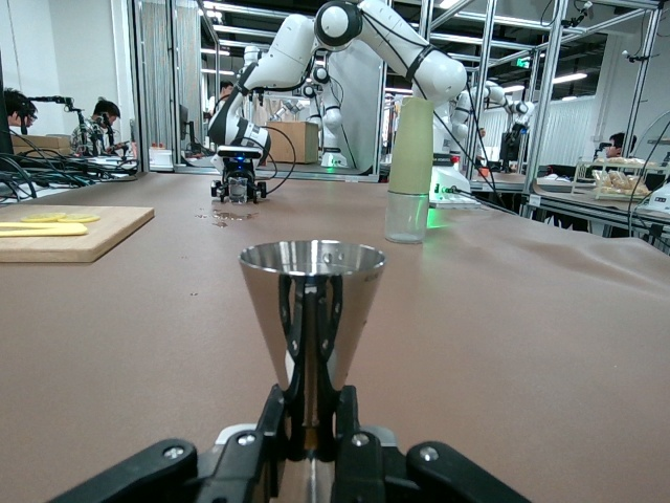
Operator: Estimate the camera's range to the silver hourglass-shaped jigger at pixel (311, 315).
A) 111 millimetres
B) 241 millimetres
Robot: A
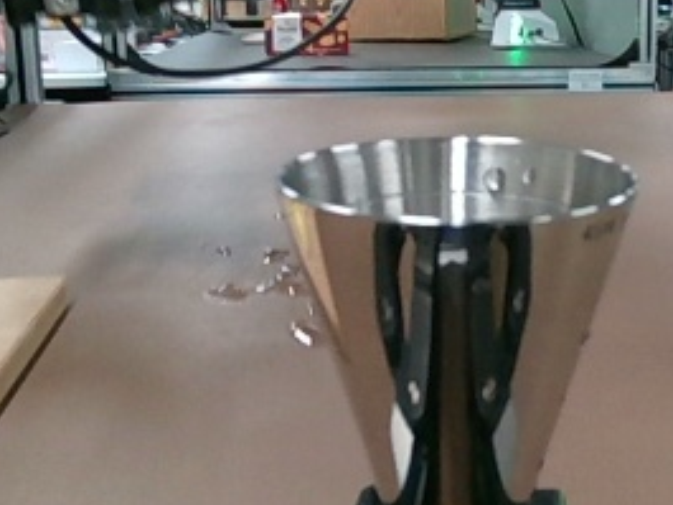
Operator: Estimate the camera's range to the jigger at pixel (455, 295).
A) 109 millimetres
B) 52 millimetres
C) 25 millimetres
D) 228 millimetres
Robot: A
